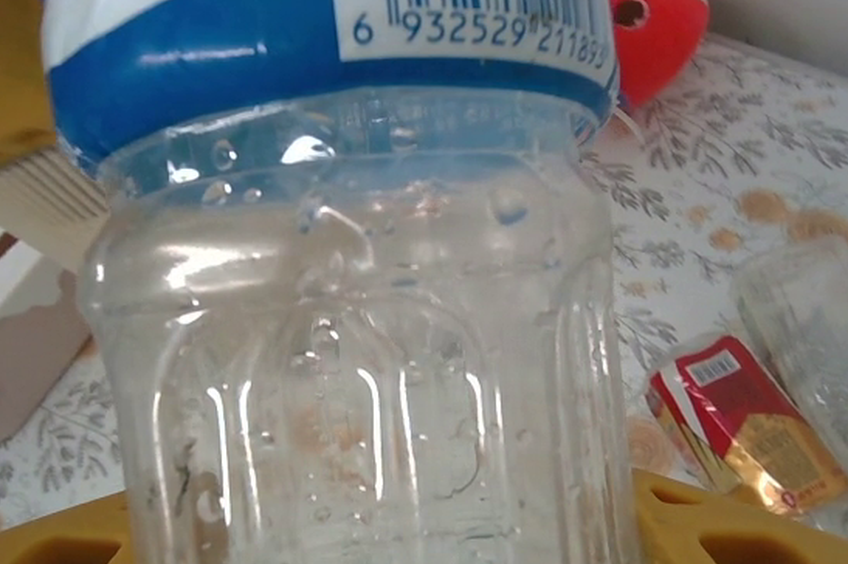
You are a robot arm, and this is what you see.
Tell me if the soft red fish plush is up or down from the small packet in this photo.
up
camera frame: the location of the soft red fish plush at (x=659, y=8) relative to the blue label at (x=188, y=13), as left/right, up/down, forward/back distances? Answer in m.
0.200 m right, 0.166 m up, 0.371 m forward
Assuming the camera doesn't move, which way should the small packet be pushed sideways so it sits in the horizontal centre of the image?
left
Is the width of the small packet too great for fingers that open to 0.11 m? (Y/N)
N
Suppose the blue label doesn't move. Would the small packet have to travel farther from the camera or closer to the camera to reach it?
closer
